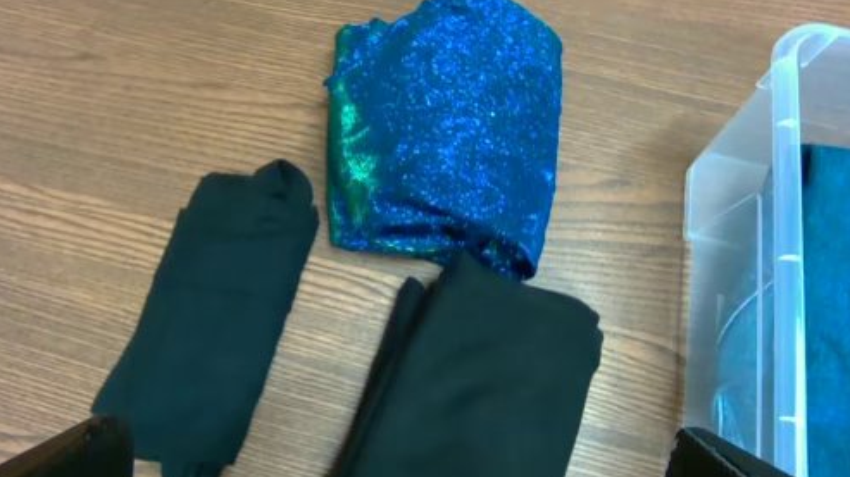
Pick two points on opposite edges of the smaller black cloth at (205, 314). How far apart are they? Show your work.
Real span ≈ 19.1 cm
Edges: (160, 462), (249, 174)
Apparent span = √((249 - 160)² + (462 - 174)²) = 301 px
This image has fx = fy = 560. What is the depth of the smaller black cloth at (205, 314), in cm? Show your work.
Distance = focal length × real span / apparent span = 560 × 19.1 / 301 = 35.5 cm
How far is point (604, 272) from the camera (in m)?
0.415
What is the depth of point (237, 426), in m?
0.351
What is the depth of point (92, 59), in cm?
45.5
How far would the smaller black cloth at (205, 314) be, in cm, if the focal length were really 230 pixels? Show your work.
Distance = focal length × real span / apparent span = 230 × 19.1 / 301 = 14.6 cm
